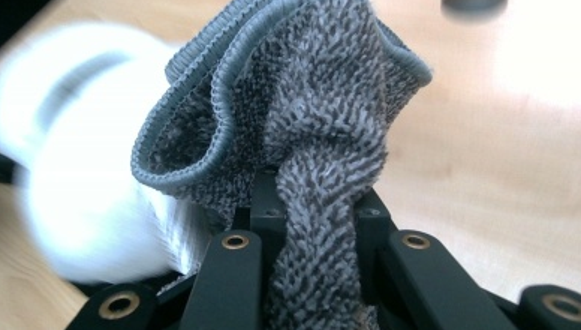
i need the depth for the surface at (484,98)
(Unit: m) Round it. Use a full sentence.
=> From the viewpoint of this photo, the surface at (484,98) is 0.23m away.
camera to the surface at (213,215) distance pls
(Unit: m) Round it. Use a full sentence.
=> Seen from the camera, the surface at (213,215) lies at a depth of 0.10m.
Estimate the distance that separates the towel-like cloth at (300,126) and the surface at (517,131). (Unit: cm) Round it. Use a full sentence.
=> A straight line from the towel-like cloth at (300,126) to the surface at (517,131) would be 20cm long.
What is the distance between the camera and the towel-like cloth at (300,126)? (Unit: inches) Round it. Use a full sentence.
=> The depth of the towel-like cloth at (300,126) is 3in.
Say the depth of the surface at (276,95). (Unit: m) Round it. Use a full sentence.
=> The camera sees the surface at (276,95) at a depth of 0.08m.
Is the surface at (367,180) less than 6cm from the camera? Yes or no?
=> No.
